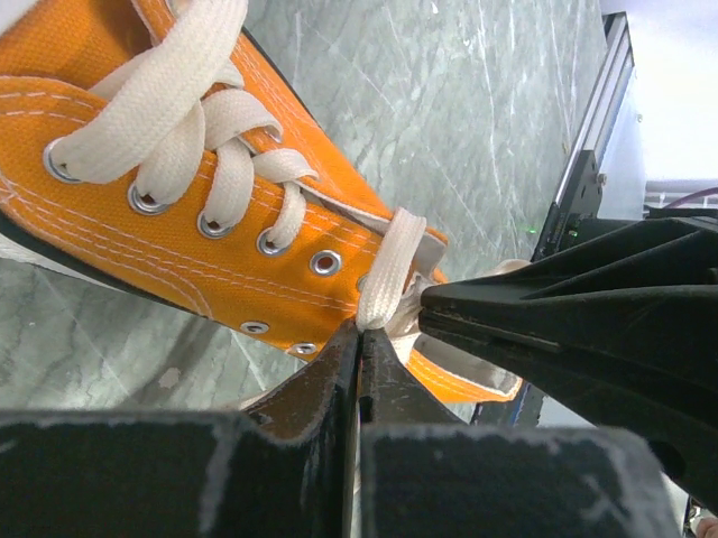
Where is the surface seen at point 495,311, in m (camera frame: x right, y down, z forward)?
(0.036, 0.011, 0.127)

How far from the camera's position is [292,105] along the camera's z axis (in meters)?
0.144

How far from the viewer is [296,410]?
8.1 cm

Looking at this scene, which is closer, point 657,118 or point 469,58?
point 469,58

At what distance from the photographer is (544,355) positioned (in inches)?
4.65

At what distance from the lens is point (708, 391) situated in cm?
8.6

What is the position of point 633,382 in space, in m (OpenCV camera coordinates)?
(0.059, 0.024, 0.100)

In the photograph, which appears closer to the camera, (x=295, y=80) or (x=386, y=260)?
(x=386, y=260)

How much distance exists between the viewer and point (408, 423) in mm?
75

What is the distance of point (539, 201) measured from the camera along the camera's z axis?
0.391m

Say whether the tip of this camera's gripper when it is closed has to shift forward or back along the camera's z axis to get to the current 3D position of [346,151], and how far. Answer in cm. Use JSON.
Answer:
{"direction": "forward", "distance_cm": 6.8}

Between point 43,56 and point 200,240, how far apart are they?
4.8cm

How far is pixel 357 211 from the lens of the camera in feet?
0.452

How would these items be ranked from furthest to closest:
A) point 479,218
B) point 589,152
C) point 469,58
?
point 589,152 > point 479,218 > point 469,58

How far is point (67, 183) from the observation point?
0.099 metres

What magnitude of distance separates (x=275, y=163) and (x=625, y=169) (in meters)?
0.587

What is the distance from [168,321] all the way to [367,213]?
7.7cm

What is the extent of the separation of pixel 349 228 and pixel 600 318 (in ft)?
0.227

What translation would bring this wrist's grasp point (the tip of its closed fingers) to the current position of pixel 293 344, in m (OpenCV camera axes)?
(-0.022, 0.006, 0.005)

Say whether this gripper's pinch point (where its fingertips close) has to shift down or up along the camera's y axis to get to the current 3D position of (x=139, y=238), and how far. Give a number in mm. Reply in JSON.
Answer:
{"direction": "up", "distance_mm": 25}

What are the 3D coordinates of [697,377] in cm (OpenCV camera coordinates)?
(6.3, 2.0, 8.6)

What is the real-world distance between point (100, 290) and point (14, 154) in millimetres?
62

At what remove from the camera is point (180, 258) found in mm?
120

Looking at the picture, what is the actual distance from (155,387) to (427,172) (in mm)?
175

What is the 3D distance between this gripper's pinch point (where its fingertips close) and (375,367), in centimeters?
4.7

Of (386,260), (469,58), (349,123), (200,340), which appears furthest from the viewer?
(469,58)

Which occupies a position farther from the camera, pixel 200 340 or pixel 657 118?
pixel 657 118
